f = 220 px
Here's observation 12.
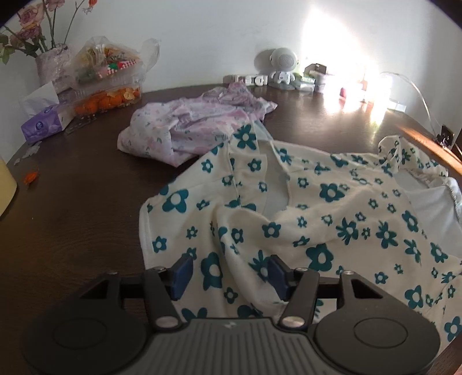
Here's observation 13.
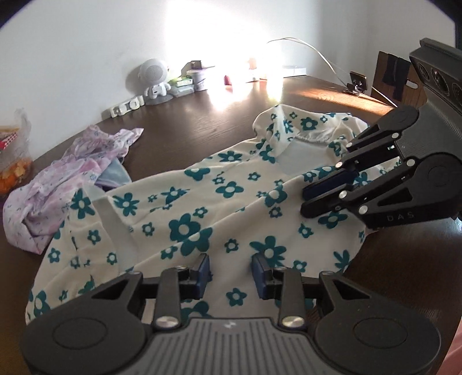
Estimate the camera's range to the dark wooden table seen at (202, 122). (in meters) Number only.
0.388
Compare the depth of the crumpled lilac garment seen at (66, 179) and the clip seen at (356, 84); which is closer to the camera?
crumpled lilac garment
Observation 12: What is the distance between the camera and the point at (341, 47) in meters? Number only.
0.506
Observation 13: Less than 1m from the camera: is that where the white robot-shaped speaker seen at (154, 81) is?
yes
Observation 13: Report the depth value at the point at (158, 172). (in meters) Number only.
0.283
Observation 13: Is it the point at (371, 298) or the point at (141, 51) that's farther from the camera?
point at (141, 51)
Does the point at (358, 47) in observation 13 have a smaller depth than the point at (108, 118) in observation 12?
no
